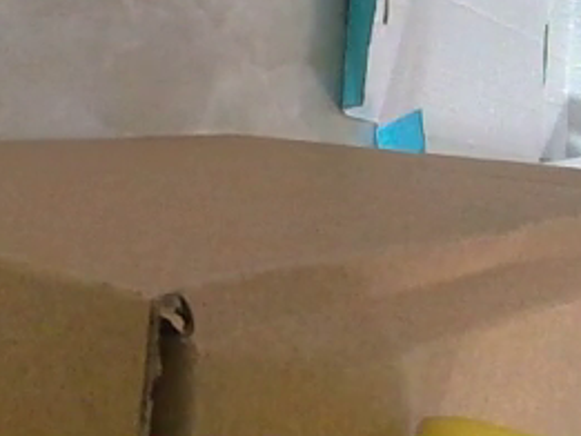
the spot at (152,1) camera distance ... 0.28 meters.
camera range to the spot at (306,1) ... 0.35 meters.
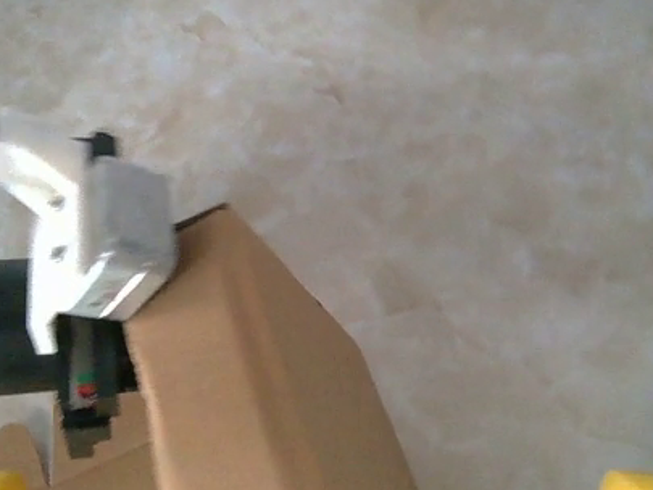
the spot at (308,71) camera distance ... 0.47 meters.
camera range to the spot at (8,234) ... 0.48 meters.
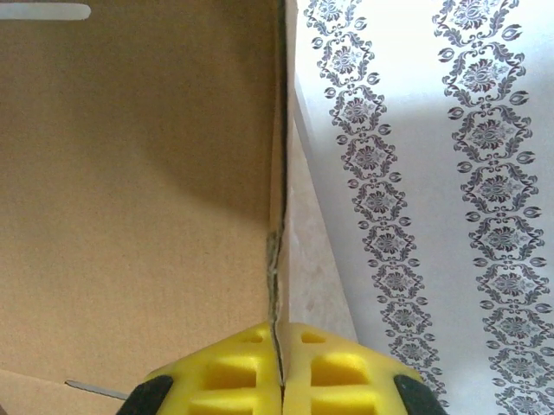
the spot at (422,237) camera distance ... 0.43 meters.
camera range to the spot at (146,127) ... 0.10 meters.
